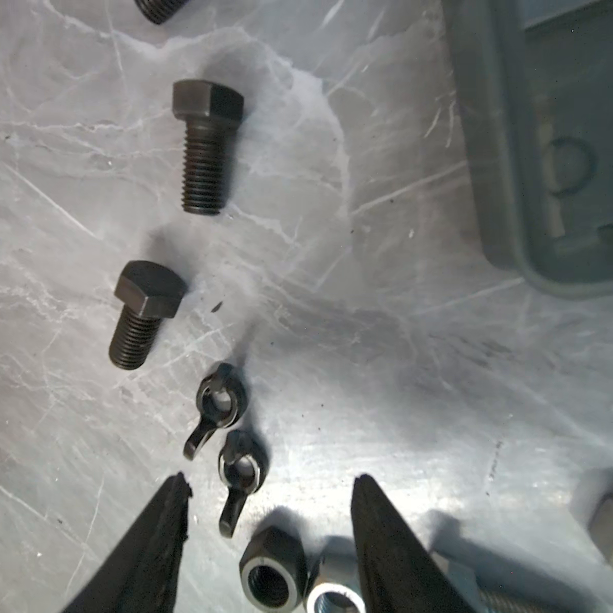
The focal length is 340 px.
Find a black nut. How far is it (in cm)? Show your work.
Location: (275, 563)
Endpoints: (239, 570), (306, 570)
Size in the image = 306 - 239 = 67 px
True size ≈ 2.6 cm
Depth = focal length * true size / size in the image = 340 * 2.6 / 67 = 13.2 cm
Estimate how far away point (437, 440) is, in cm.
12.0
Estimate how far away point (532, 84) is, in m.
0.100
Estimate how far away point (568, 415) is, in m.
0.107
